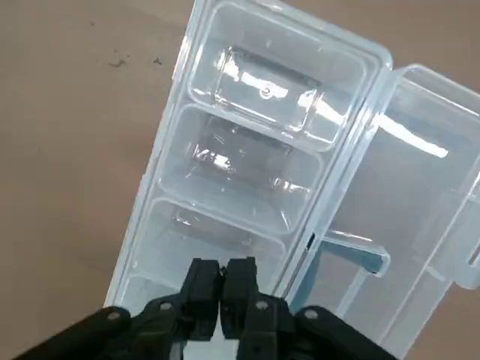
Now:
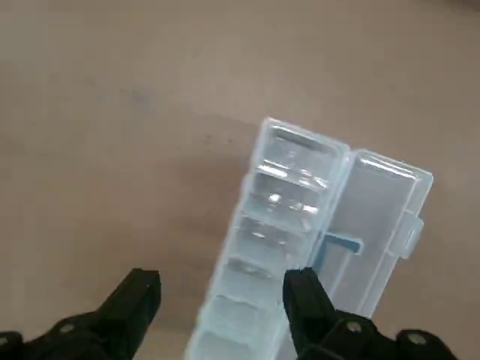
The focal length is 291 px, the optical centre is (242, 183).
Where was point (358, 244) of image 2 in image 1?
[380, 259]
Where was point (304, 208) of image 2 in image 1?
[286, 186]
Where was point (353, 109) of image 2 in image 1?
[382, 12]
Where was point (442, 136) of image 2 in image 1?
out of view
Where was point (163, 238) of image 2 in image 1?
[50, 229]
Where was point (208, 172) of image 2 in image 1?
[122, 117]
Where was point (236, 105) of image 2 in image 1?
out of view
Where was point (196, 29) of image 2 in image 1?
out of view
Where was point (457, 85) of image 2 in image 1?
out of view
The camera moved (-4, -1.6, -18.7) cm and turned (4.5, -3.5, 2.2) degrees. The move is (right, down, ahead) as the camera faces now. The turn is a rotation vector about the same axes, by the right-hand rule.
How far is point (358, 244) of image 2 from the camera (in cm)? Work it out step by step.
In image 1: (380, 259)
Lens distortion: small
Corrected for the turn = (380, 259) rotated by (-4.5, 3.5, -2.2) degrees = (410, 281)
Shift in x = 410 - 358 = 52 px
Pixels from centre = 410 - 242 = 168 px
Depth = (focal length × move right - pixels from centre × move ahead) / shift = (291 × (-4) - 168 × (-18.7)) / 52 = (-1164 - (-3141.6)) / 52 = 1977.6 / 52 = 38.0 cm
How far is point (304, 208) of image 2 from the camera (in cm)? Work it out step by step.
In image 1: (286, 186)
Lens distortion: small
Corrected for the turn = (286, 186) rotated by (-4.5, 3.5, -2.2) degrees = (305, 207)
Shift in x = 305 - 304 = 1 px, too small to triangulate
Estimated depth ≈ 44.5 cm
